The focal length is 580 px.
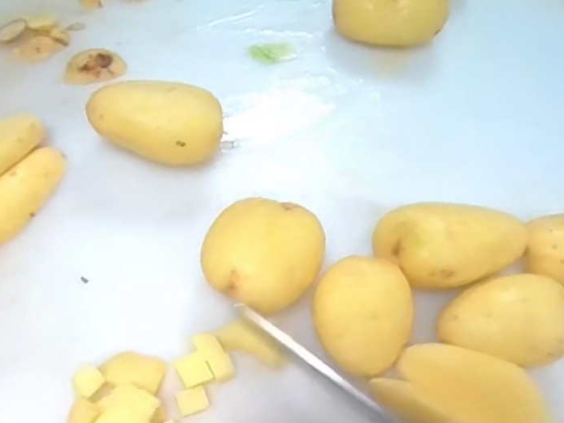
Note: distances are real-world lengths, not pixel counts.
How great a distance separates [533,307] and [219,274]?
0.866ft

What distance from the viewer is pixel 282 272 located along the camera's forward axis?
480 mm

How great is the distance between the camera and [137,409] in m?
0.402

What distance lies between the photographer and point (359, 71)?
73.3 centimetres

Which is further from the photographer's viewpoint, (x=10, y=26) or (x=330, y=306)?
(x=10, y=26)

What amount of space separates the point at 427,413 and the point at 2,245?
1.282 ft

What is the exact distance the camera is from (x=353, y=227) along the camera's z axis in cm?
60.9

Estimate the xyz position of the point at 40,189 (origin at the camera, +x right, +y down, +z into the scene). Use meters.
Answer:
(-0.230, -0.021, 0.539)

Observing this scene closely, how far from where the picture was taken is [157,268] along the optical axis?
20.50 inches

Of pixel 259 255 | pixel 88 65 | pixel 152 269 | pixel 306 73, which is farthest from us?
pixel 306 73

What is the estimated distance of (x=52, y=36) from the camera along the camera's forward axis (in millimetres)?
662

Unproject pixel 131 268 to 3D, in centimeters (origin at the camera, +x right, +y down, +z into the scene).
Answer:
(-13.6, 5.2, 51.7)

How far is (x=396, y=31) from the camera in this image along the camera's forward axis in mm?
700

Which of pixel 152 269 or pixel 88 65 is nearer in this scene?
pixel 152 269

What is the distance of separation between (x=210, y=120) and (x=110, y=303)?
19.5 centimetres

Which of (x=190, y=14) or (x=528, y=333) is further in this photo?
(x=190, y=14)

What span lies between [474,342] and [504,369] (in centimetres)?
3.0

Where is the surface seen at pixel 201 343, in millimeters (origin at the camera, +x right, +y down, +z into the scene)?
(-67, 109, 473)

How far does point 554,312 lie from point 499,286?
4.8 centimetres

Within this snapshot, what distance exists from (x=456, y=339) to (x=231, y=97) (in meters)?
0.366

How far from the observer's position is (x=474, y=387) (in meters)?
0.484

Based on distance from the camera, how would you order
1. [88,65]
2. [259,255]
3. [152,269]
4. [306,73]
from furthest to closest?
[306,73] → [88,65] → [152,269] → [259,255]

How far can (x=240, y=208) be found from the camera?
1.664ft
